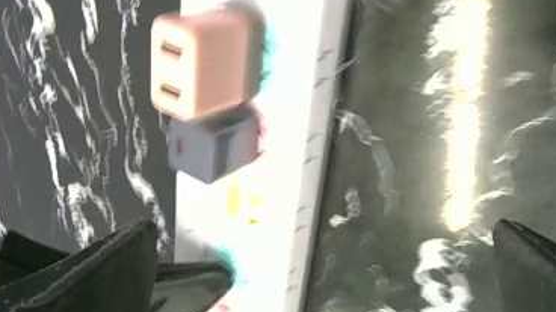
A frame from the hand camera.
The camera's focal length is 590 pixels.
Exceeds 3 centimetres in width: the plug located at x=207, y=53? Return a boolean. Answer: true
